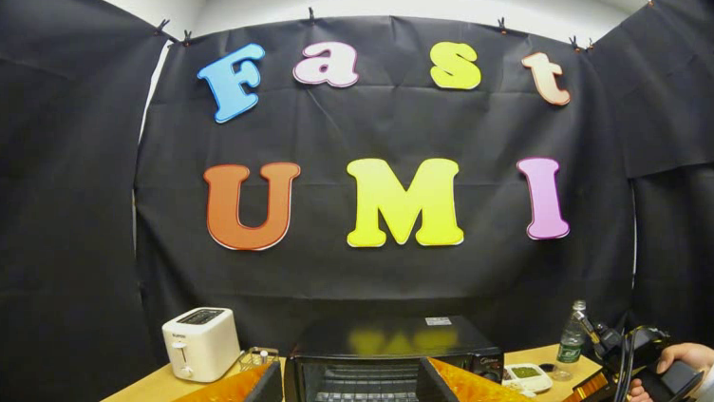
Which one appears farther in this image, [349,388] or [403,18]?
[403,18]

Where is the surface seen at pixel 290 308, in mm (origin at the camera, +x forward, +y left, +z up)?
(781, 188, -336)

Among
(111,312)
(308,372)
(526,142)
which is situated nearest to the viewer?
(308,372)

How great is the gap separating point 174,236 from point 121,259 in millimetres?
196

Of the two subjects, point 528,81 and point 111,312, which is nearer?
point 111,312

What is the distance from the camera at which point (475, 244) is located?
807 millimetres

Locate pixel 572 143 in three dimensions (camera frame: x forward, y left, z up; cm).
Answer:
(81.1, -71.1, 24.3)

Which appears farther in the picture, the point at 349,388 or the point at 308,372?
the point at 349,388

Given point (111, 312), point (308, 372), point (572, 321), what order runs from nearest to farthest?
point (308, 372)
point (572, 321)
point (111, 312)

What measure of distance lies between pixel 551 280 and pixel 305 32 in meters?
1.25

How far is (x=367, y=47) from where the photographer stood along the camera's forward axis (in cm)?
93.1

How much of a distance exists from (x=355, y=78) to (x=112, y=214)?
88.2 centimetres

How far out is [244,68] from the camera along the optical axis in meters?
0.90

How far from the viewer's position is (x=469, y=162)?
0.88 metres

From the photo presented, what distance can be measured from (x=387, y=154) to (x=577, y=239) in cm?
68.7

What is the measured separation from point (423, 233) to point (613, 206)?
700 millimetres

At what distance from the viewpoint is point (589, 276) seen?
2.468ft

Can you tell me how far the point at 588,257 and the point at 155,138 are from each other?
150.5 centimetres

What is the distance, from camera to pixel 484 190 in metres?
0.86

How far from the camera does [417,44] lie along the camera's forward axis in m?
0.94

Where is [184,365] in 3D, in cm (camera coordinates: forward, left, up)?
(46.4, 36.1, -37.4)

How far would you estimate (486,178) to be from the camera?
86.7 centimetres

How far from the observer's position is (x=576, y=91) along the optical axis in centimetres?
84.2
